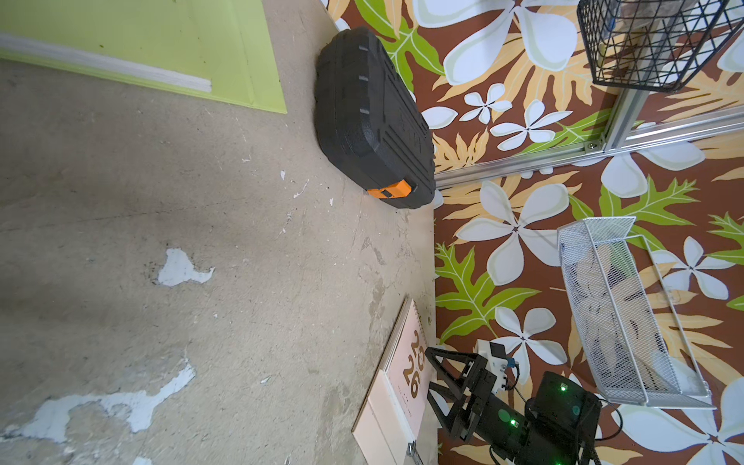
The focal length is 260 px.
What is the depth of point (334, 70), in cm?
26.9
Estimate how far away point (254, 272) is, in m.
0.20
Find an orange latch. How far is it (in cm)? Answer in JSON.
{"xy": [396, 191], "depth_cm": 34.4}
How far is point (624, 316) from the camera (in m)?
0.48
